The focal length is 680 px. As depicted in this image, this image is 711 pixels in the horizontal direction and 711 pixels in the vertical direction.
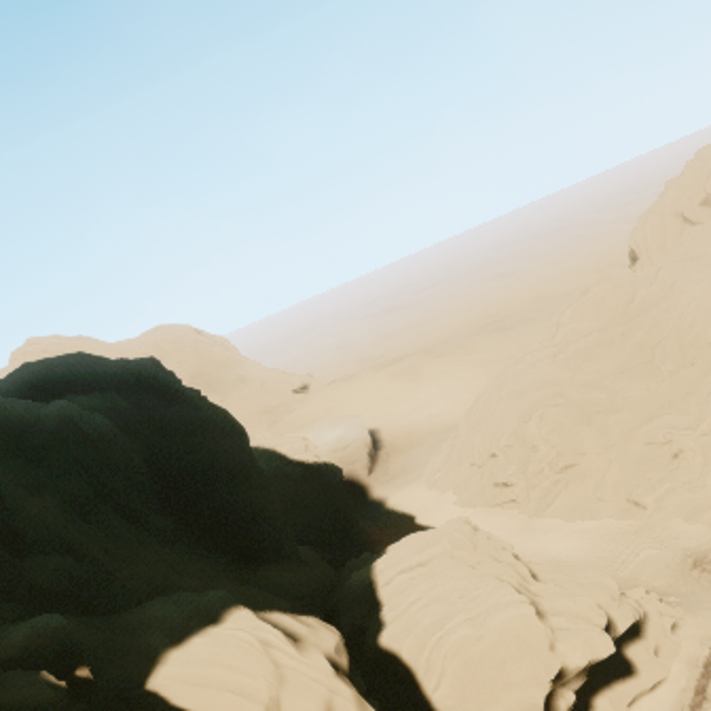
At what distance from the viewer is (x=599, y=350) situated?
5851cm

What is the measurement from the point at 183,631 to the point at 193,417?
23462mm

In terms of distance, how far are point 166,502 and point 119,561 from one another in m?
12.3

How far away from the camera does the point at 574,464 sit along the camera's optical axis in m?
55.5

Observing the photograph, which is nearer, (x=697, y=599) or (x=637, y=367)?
(x=697, y=599)

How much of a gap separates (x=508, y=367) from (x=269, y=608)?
4163 centimetres

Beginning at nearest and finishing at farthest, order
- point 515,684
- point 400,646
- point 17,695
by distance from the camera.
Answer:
point 17,695 → point 515,684 → point 400,646

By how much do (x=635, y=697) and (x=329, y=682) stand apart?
21270mm

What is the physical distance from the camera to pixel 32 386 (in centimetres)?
4233

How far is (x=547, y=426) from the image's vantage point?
55717mm

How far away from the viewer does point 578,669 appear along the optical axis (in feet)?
94.8

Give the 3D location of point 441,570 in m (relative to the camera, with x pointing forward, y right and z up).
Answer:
(33.97, 4.28, -11.13)

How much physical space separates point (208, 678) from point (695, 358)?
47.3 m

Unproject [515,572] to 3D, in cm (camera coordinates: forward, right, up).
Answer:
(3348, 783, -1097)

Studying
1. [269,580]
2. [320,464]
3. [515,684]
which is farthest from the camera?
[320,464]

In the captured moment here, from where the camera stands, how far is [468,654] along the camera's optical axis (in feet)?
92.7

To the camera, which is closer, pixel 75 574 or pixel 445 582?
pixel 75 574

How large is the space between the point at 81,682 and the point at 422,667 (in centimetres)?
1765

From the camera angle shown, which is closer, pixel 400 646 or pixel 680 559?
pixel 400 646

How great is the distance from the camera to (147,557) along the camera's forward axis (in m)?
27.9

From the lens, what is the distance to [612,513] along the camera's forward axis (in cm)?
5374

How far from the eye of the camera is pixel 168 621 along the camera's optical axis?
71.2ft

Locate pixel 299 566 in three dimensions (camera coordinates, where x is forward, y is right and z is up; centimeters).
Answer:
(3865, -339, -1262)
